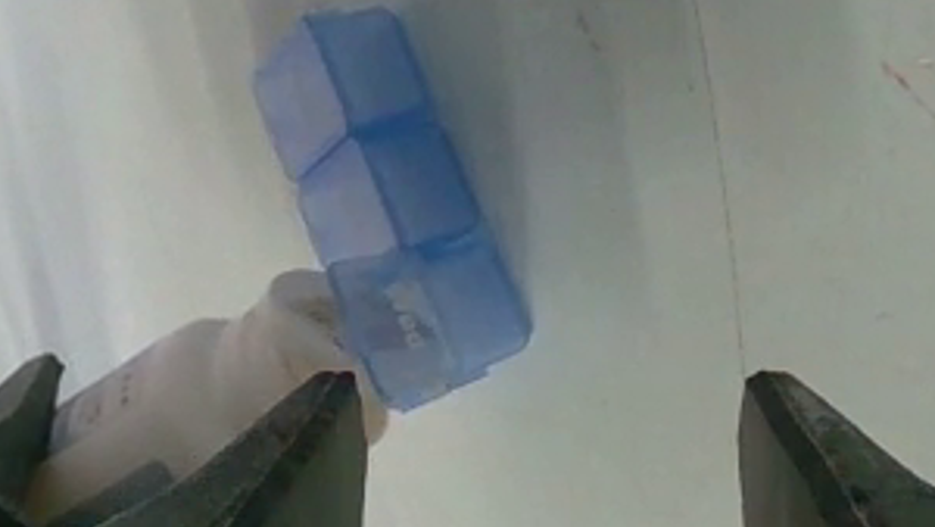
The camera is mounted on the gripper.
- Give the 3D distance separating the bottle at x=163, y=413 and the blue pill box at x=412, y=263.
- About 6 cm apart.
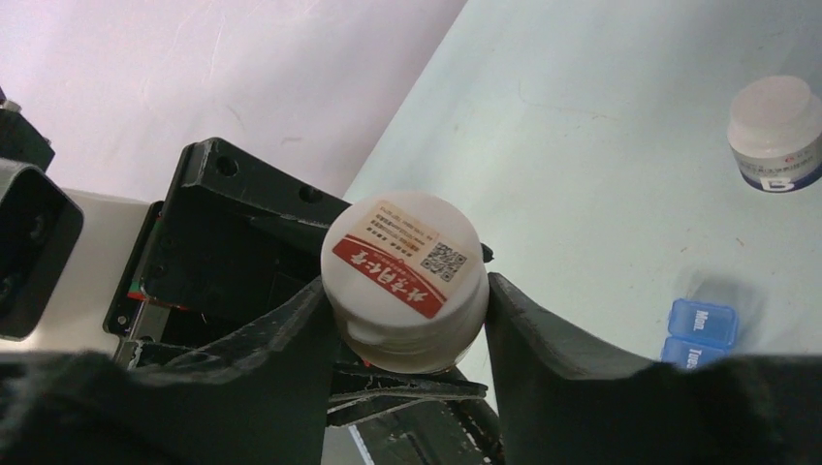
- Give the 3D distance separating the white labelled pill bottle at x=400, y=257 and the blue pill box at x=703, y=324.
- About 29 cm apart.
